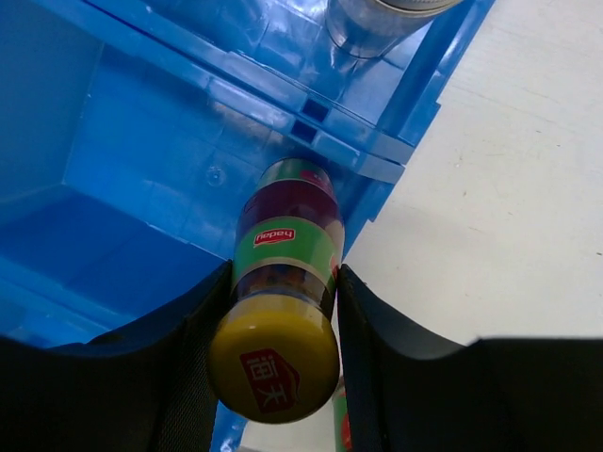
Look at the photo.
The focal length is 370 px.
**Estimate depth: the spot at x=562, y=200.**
29.0 cm.

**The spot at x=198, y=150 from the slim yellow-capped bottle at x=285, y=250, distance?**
19.0 cm.

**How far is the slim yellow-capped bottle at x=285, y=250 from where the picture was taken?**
12.6 cm.

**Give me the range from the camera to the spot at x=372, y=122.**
27.4 cm.

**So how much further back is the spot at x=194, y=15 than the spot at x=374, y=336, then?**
17.6 cm.

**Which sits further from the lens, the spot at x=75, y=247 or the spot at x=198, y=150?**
The spot at x=198, y=150.

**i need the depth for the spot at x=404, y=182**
29.0 cm.

